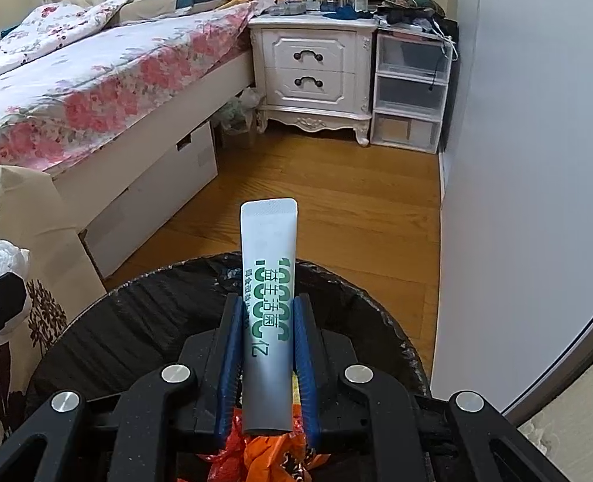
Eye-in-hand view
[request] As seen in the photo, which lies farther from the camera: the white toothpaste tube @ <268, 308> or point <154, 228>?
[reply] Point <154, 228>.
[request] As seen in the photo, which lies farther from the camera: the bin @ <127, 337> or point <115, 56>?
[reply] Point <115, 56>.
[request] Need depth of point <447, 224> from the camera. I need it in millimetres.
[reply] 1028 mm.
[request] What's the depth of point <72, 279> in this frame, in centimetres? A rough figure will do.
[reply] 39 cm.
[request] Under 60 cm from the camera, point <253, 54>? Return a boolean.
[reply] False
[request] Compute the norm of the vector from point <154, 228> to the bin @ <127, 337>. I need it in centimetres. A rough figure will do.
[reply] 95 cm.
